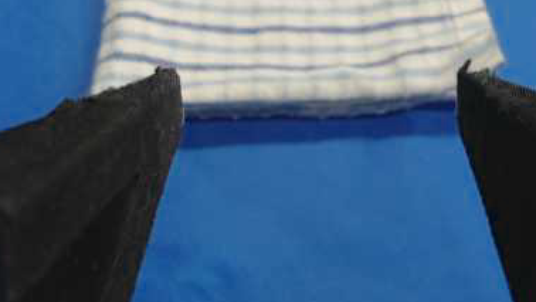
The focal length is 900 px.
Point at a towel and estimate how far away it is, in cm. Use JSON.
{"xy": [348, 12], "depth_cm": 45.1}
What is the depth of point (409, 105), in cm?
41.2
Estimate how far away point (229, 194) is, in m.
0.384
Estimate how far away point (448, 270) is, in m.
0.361
